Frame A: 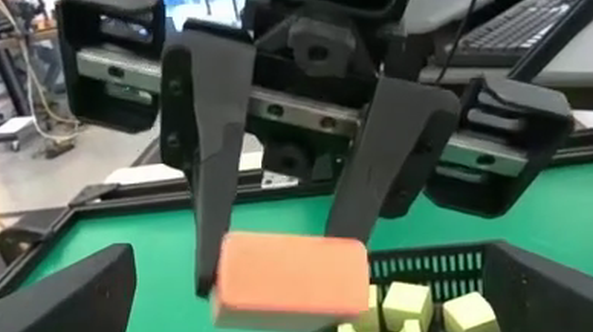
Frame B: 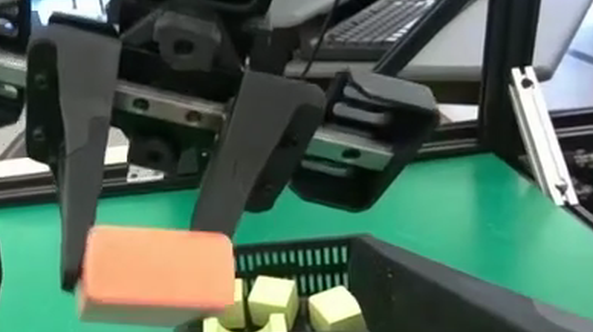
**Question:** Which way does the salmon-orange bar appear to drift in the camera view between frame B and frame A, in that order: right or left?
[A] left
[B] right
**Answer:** [B] right

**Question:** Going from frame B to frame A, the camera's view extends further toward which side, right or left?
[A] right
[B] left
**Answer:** [B] left

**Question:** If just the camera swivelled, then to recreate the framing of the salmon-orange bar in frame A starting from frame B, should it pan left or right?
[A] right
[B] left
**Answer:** [B] left

